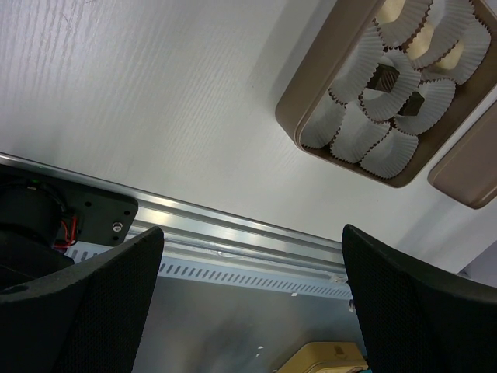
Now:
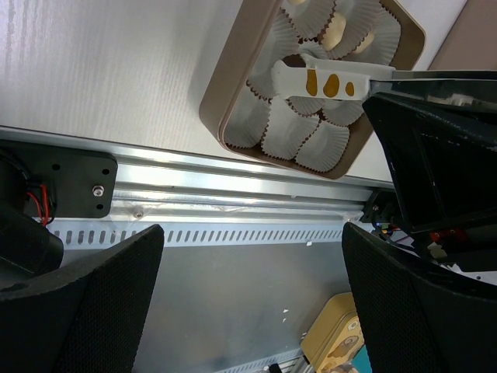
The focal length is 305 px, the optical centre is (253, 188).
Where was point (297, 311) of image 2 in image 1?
[272, 350]
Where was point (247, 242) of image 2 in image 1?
[237, 284]
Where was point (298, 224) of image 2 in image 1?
[287, 277]
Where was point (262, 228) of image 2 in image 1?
[253, 275]
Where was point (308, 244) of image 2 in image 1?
[293, 294]
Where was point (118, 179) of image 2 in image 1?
[136, 218]
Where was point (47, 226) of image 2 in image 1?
[70, 247]
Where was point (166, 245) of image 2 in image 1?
[164, 275]
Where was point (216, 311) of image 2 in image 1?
[196, 336]
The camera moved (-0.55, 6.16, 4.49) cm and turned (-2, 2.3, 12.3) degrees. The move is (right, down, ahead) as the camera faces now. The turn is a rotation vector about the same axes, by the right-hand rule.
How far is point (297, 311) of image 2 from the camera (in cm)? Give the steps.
Same point in image 1: (272, 350)
Lens distortion: small
With the camera's turn undone = (272, 350) rotated by (2, -2.3, -12.3) degrees = (292, 330)
Disparity in y = 330 - 311 = 19 px
Pixels from centre = 330 - 188 = 142 px
Depth = (focal length * move down - pixels from centre * move ahead) / disparity = (305 * 6.16 - 142 * 4.49) / 19 = (1878.8 - 637.58) / 19 = 1241.22 / 19 = 65.3 cm
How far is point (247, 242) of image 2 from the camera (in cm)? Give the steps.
Same point in image 1: (237, 284)
Lens distortion: small
With the camera's turn undone = (237, 284) rotated by (2, -2.3, -12.3) degrees = (245, 275)
Disparity in y = 275 - 242 = 33 px
Pixels from centre = 275 - 188 = 87 px
Depth = (focal length * move down - pixels from centre * move ahead) / disparity = (305 * 6.16 - 87 * 4.49) / 33 = (1878.8 - 390.63) / 33 = 1488.17 / 33 = 45.1 cm
